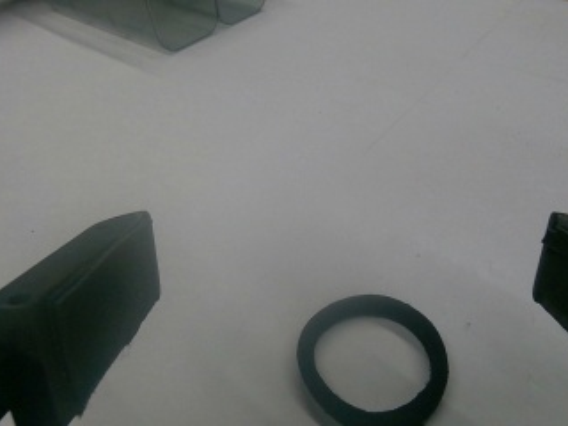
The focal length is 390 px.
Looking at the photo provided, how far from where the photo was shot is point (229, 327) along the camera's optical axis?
0.459 feet

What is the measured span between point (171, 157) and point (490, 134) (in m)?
0.174

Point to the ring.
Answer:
(373,361)

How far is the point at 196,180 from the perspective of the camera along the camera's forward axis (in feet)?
0.647

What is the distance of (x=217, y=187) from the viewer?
0.628ft

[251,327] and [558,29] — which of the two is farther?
[558,29]

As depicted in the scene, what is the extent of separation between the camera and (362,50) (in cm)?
28.3

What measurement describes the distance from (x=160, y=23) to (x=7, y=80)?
0.385ft

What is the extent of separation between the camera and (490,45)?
0.274 m

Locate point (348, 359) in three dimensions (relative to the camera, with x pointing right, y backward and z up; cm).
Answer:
(2.2, -12.7, -4.9)

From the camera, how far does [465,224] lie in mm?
162

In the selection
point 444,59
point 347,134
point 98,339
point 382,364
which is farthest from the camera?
point 444,59

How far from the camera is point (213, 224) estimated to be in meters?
0.175

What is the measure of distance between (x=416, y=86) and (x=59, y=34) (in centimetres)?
30.4

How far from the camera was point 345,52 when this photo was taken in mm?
283

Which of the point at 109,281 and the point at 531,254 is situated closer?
the point at 109,281

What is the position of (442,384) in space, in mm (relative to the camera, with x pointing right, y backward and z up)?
(50, -117, -54)

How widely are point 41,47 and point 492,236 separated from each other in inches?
14.35
